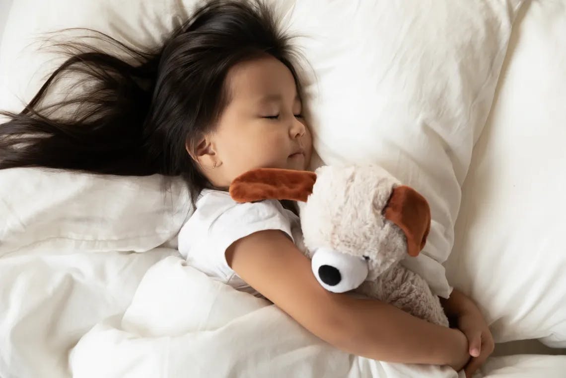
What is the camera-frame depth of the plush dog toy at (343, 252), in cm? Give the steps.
Edges: (231, 184), (448, 325)
Real span parallel to the image plane ≈ 31.8 cm
Span in pixels = √((448 - 231)² + (325 - 184)²) = 259 px
Focal length ≈ 470 px
Distance = focal length × real span / span in pixels = 470 × 31.8 / 259 = 57.7 cm
